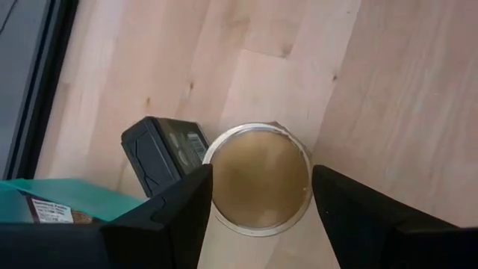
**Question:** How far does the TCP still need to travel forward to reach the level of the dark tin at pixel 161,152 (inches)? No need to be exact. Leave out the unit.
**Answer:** 2

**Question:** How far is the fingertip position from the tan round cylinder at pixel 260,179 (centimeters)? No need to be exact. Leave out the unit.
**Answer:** 1

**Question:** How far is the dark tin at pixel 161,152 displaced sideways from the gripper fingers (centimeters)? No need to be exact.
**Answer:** left: 6

